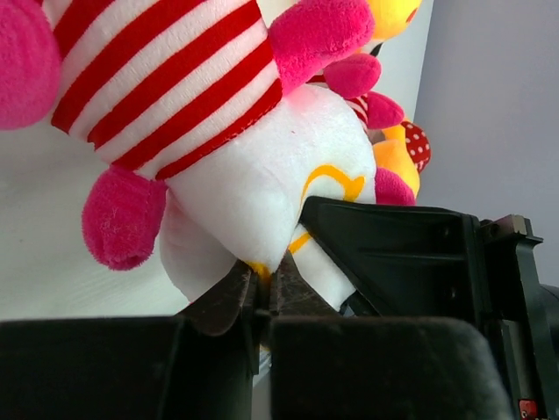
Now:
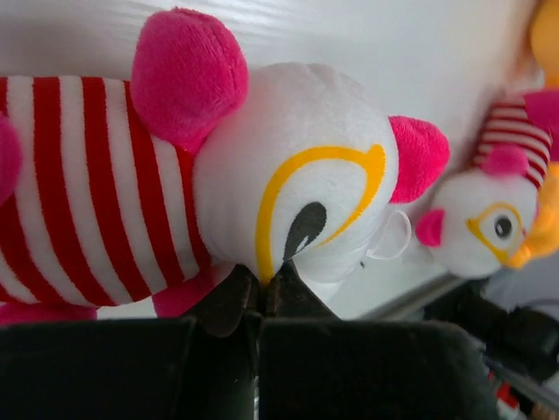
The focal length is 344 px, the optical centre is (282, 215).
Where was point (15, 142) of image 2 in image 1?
out of view
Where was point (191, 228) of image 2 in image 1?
moved
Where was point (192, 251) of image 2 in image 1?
moved
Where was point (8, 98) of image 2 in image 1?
out of view
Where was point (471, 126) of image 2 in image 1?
hidden
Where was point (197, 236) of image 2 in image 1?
moved
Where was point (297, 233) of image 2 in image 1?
moved
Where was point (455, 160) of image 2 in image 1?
hidden
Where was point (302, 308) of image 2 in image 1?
on the gripper
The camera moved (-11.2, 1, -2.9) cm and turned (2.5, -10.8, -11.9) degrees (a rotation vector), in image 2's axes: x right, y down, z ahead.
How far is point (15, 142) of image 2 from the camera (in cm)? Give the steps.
In image 1: out of view, so can't triangulate
Depth by eye ≈ 8.7 cm
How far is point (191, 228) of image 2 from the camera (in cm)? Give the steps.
In image 1: it moved, so can't triangulate
Depth by eye ≈ 11.1 cm
